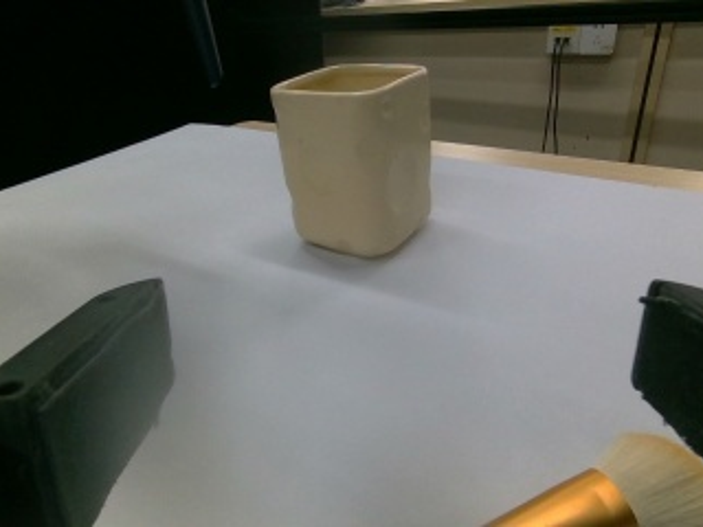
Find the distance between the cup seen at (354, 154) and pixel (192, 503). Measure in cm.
19.0 centimetres

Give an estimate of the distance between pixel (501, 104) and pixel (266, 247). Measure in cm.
134.4 centimetres

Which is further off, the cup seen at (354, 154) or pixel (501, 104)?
Pixel (501, 104)

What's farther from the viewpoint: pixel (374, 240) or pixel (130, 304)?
Pixel (374, 240)

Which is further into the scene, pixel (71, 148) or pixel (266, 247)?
Pixel (71, 148)

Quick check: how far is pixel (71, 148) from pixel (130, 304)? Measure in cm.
117.1 centimetres

